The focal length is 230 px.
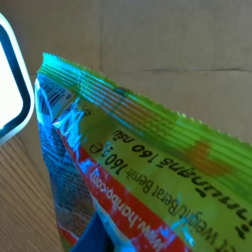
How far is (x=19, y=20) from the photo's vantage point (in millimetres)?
198

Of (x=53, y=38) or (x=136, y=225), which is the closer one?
(x=136, y=225)

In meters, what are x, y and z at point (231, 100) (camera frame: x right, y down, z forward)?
(0.107, -0.026, 0.232)

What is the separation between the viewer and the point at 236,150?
6.7cm

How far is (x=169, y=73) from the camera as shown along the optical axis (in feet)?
0.718

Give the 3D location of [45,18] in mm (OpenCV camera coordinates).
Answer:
(-70, -94, 195)

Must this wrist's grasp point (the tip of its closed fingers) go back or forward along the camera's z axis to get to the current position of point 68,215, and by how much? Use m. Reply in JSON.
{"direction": "forward", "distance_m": 0.018}

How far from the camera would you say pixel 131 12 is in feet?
0.605

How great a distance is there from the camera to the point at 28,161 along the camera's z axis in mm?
315

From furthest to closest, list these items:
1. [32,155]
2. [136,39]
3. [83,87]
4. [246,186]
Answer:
[32,155] → [136,39] → [83,87] → [246,186]

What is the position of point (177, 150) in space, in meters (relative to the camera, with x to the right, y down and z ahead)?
(0.017, 0.008, 0.077)

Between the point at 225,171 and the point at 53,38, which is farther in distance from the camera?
the point at 53,38

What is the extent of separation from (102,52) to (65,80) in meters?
0.103

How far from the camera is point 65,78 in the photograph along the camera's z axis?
12.0 cm

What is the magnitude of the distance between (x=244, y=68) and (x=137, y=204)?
189 millimetres

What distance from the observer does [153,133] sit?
83mm

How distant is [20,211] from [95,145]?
0.268 metres

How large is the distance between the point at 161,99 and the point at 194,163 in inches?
6.83

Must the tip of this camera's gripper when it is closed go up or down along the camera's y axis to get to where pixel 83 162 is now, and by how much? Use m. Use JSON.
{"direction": "up", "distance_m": 0.020}

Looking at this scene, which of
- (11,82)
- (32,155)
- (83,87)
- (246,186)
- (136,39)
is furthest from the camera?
(32,155)

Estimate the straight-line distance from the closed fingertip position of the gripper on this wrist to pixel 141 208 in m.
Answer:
0.030

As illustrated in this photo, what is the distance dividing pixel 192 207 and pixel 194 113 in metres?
0.198

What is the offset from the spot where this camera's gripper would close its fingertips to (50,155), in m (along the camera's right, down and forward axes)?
(-0.038, -0.019, 0.025)

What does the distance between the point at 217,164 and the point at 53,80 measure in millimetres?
96

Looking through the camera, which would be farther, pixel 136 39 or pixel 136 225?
pixel 136 39

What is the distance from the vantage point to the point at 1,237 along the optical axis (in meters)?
0.265

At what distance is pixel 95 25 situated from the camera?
19.5 centimetres
